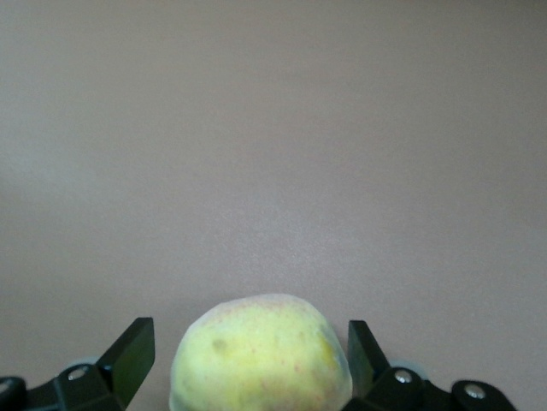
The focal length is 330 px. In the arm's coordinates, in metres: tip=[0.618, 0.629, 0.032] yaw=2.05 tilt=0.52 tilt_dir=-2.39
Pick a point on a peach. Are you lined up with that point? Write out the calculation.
Peach: at (261, 355)
Spot straight below the gripper: (253, 327)
Gap right in the image ≈ 0.007 m
Gap up in the image ≈ -0.012 m
Image right, in the arm's axes = (cos(yaw), sin(yaw)) = (cos(2.05), sin(2.05)) = (-0.461, 0.887)
Image up, in the arm's axes = (-sin(yaw), cos(yaw)) = (-0.887, -0.461)
Move = gap right × image right + gap up × image up = 0.007 × (-0.461, 0.887) + (-0.012) × (-0.887, -0.461) = (0.007, 0.012) m
Goal = tip + move = (0.618, 0.629) + (0.007, 0.012) = (0.625, 0.641) m
Length of the move = √(0.007² + 0.012²) = 0.014 m
Lined up (within 0.02 m)? 0.014 < 0.02, so yes
